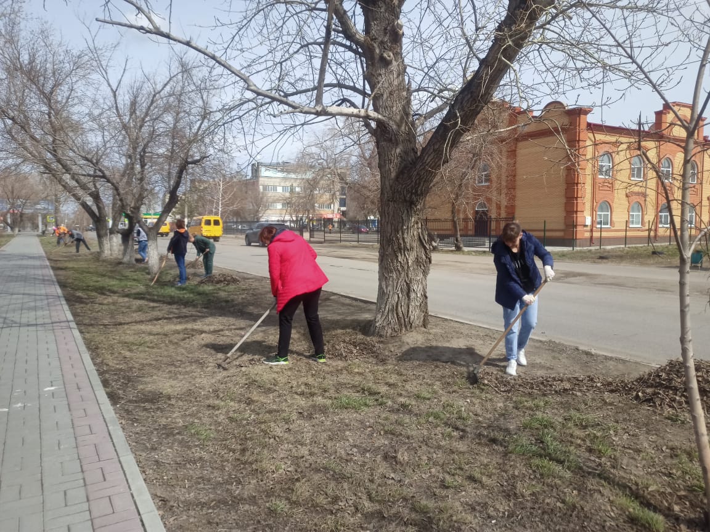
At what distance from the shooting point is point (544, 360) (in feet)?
18.0

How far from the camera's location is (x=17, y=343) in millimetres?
6891

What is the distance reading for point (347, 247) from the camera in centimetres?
3331

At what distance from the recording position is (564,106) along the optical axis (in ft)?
19.1

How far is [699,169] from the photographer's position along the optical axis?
11.4 feet

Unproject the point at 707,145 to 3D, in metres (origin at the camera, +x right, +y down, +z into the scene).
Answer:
(1.89, -0.65, 2.80)

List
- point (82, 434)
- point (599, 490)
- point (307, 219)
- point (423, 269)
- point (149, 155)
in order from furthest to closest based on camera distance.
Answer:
point (307, 219)
point (149, 155)
point (423, 269)
point (82, 434)
point (599, 490)

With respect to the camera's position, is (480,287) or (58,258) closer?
(480,287)

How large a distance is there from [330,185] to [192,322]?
2289cm

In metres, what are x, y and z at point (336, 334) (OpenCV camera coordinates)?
(-0.23, 0.87, 6.63)

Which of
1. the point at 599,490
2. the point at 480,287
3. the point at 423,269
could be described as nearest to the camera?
the point at 599,490

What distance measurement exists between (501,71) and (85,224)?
83.7 meters

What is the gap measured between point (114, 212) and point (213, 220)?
70.8ft

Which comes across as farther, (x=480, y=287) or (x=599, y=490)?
(x=480, y=287)

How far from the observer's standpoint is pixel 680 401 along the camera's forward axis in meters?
3.94

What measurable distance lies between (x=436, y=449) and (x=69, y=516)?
7.23 feet

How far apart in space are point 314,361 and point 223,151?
4.22 metres

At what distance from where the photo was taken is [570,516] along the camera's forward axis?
2711 mm

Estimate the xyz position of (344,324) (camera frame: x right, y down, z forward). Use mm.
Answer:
(-142, 822, 7281)

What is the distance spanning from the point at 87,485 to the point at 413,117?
17.5ft

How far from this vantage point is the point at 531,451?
337 centimetres

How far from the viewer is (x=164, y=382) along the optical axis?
520 cm
